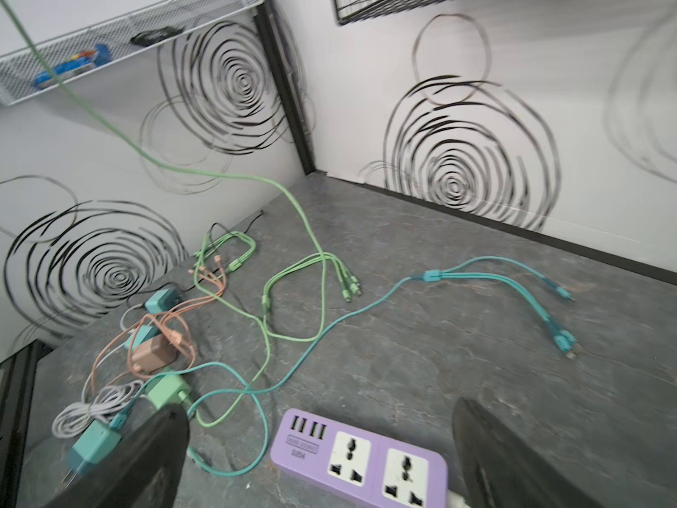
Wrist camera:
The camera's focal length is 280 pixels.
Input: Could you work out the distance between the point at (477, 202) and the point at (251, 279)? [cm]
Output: 42.8cm
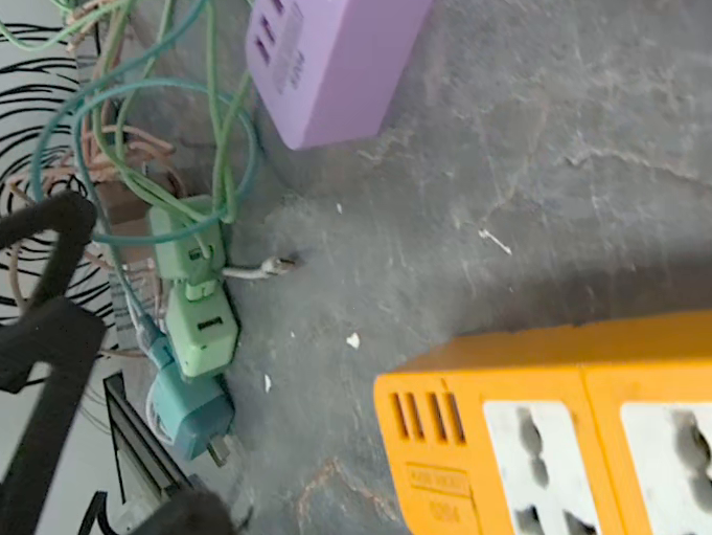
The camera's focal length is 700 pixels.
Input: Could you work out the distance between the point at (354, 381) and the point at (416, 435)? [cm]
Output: 10.6cm
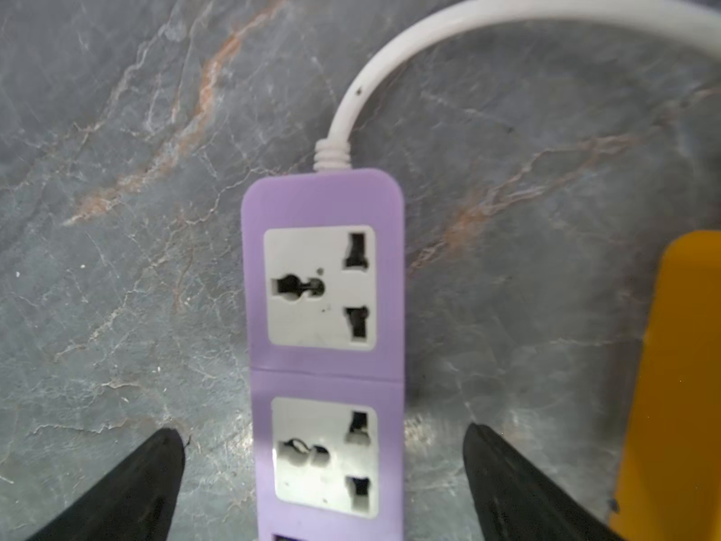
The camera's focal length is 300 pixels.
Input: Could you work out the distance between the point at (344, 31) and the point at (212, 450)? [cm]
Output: 17.5cm
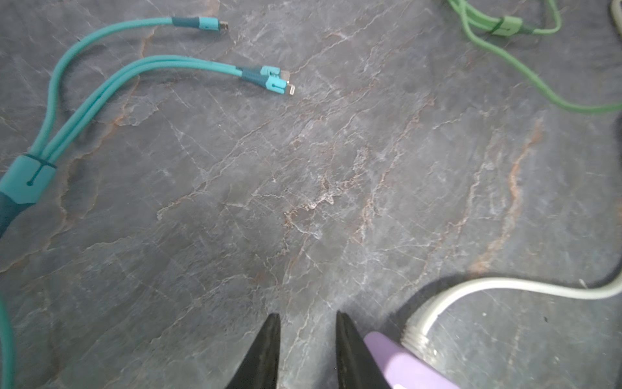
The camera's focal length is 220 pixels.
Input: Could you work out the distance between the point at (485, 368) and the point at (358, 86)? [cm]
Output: 21.3cm
